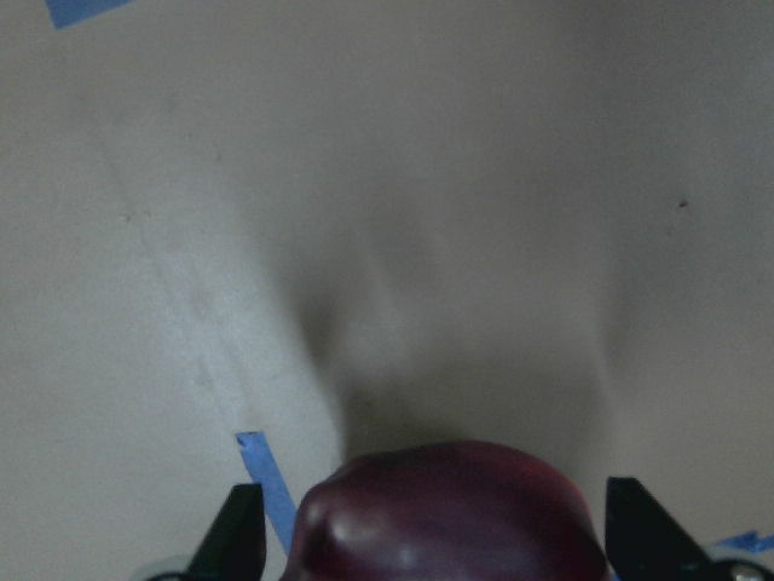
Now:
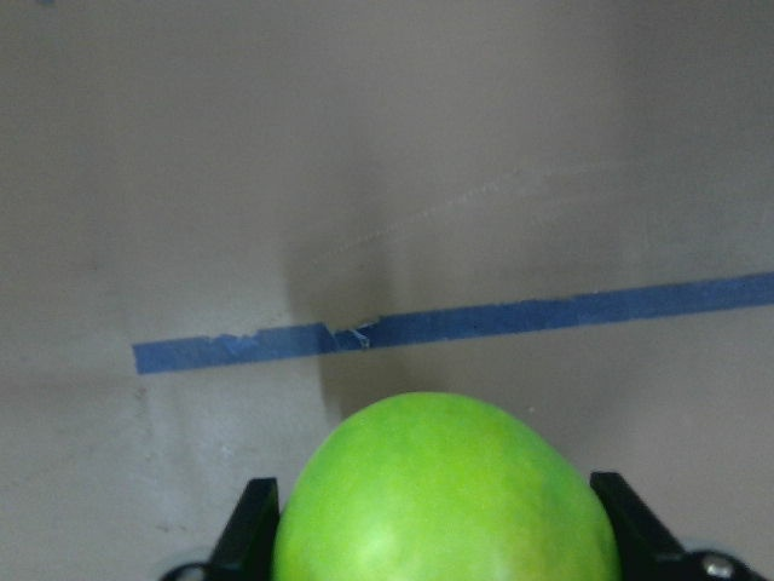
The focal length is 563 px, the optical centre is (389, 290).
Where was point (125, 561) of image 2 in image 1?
[99, 274]
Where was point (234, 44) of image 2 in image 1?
out of view
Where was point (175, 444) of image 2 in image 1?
[118, 113]
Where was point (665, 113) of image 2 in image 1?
out of view
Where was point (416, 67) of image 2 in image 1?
out of view
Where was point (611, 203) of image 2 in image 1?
out of view
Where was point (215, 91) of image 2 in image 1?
out of view
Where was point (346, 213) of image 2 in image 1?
out of view
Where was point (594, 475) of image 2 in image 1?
on the gripper
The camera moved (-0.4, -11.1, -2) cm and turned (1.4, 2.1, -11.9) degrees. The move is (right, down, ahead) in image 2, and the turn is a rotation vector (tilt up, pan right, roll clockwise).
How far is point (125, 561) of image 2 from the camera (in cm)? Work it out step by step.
Match in image 1: (99, 274)
Lens distortion: small
With the camera's turn undone = (99, 274) rotated by (-1.4, -2.1, 11.9) degrees = (81, 225)
Shift in y = 225 - 561 = -336 px
Pixels from centre = 225 - 290 = -65 px
Depth = (focal length · move down - pixels from centre · move ahead) / shift = (563 · (-11.1) - (-65) · (-2)) / (-336) = (-6249.3 - 130) / (-336) = -6379.3 / (-336) = 19.0 cm
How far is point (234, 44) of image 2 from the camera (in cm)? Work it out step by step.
Match in image 1: out of view, so can't triangulate
Depth ≈ 14.9 cm
